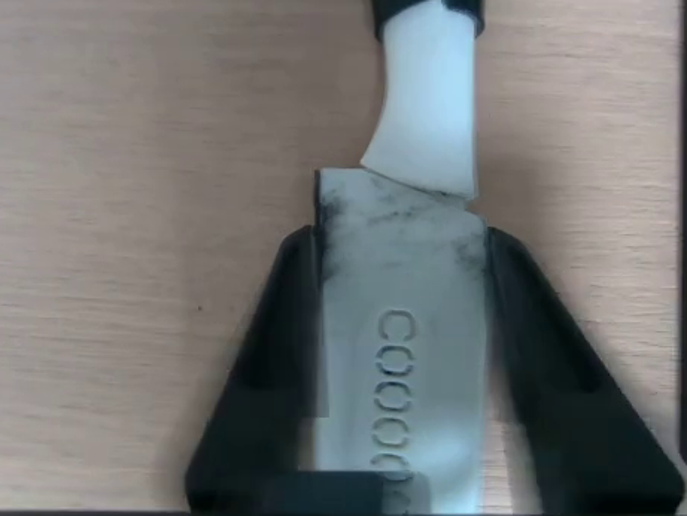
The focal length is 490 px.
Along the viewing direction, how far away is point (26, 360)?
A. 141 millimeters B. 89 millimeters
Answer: A
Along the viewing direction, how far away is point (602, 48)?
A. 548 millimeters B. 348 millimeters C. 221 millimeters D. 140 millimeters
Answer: D
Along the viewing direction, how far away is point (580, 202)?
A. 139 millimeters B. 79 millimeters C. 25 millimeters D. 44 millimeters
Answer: A
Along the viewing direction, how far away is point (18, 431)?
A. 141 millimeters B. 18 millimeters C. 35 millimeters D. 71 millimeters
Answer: A
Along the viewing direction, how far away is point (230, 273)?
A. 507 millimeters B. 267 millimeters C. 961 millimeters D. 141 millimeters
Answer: D
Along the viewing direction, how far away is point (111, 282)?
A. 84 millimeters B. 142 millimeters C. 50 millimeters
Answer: B
